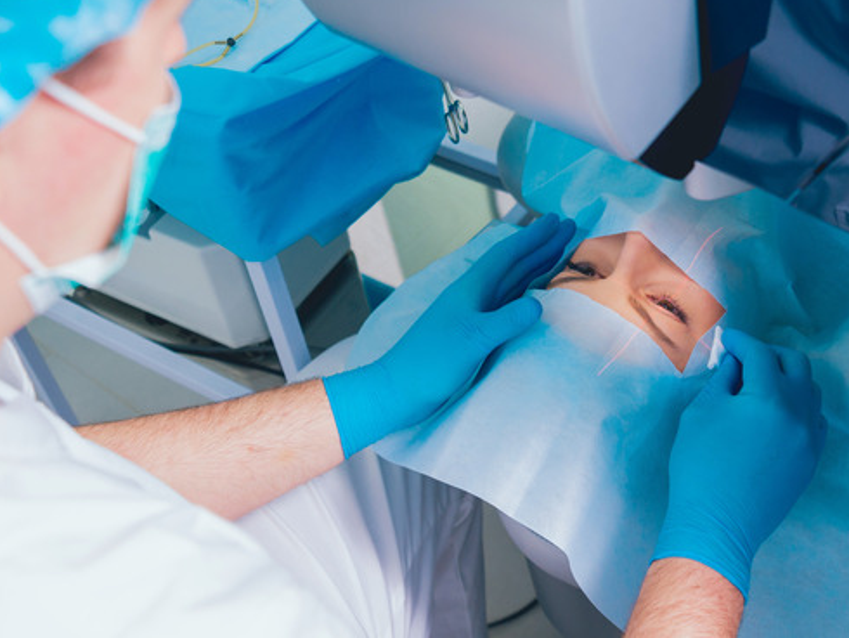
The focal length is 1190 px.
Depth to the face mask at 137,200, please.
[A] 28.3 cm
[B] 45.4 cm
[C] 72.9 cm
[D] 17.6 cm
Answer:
[C] 72.9 cm
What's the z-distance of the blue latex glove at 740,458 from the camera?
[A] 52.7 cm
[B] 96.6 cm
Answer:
[B] 96.6 cm
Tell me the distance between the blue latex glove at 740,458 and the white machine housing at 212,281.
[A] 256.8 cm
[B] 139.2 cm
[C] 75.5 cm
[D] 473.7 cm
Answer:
[C] 75.5 cm
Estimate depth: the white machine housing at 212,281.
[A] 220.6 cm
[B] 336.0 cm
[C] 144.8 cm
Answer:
[C] 144.8 cm
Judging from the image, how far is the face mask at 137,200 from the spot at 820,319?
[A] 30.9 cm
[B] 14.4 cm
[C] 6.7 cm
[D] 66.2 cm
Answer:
[D] 66.2 cm
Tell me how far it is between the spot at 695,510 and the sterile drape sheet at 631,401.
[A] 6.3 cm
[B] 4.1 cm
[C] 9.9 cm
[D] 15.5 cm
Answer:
[D] 15.5 cm
